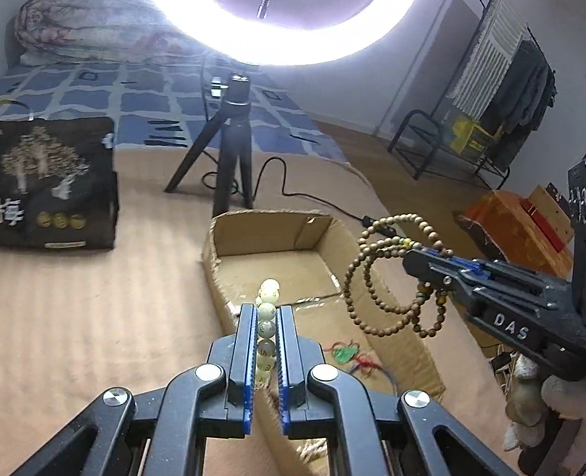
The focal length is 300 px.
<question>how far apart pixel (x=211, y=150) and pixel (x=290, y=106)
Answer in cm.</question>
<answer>49.9 cm</answer>
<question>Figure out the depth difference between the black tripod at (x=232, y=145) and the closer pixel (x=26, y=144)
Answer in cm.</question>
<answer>12.1 cm</answer>
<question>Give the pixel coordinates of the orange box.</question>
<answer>(x=516, y=228)</answer>
